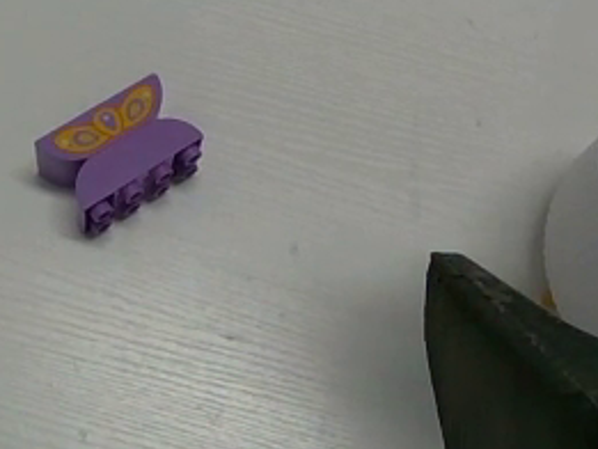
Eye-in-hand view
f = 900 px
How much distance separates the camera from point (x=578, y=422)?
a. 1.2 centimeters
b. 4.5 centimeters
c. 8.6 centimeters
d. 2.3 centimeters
c.
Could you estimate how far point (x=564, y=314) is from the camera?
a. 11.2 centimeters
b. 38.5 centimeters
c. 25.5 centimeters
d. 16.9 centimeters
b.
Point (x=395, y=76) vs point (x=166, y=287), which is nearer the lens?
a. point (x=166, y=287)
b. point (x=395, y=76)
a.
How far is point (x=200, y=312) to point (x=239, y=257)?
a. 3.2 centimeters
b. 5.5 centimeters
a.
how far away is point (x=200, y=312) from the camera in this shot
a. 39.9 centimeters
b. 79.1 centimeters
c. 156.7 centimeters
a.
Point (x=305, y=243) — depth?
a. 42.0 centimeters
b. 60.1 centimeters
a.
